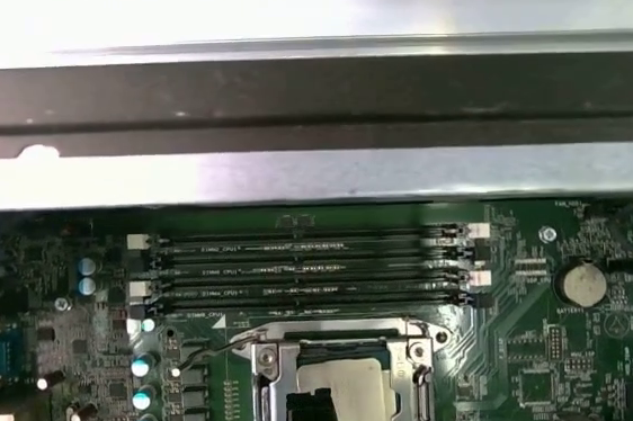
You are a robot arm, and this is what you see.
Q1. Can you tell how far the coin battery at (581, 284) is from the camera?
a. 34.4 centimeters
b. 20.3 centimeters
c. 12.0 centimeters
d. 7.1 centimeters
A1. b. 20.3 centimeters

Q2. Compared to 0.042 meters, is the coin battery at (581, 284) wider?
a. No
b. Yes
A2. a. No

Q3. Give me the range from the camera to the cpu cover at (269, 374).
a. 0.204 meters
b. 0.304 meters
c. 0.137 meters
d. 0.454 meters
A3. a. 0.204 meters

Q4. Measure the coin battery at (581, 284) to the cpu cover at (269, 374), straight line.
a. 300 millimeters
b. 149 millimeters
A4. b. 149 millimeters

